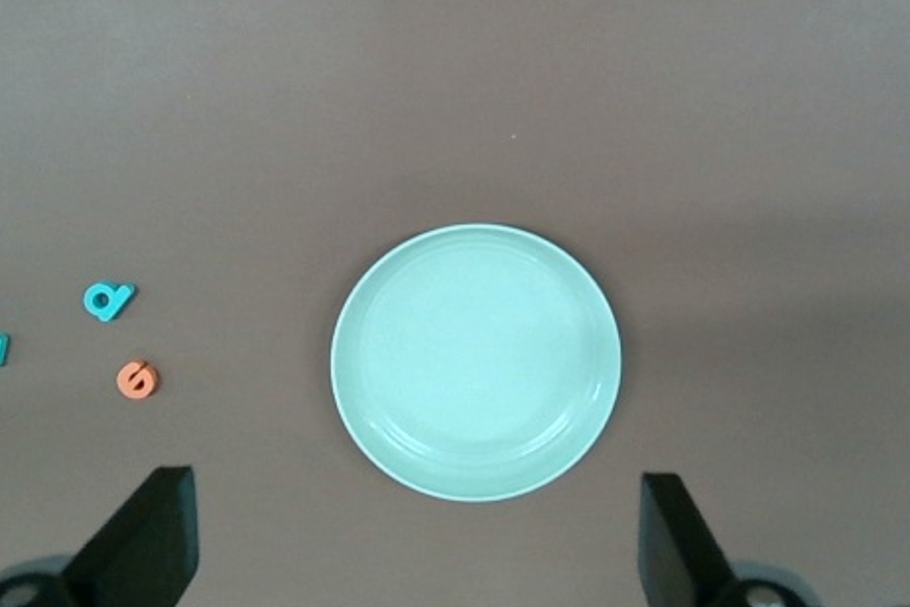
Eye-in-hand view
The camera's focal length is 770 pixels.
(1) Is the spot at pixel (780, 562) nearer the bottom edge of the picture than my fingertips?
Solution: yes
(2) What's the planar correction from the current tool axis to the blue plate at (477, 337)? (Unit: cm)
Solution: 1.6 right, then 7.2 down
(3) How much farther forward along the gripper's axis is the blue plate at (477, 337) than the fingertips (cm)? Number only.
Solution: 36.8
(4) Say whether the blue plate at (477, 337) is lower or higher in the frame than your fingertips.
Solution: higher
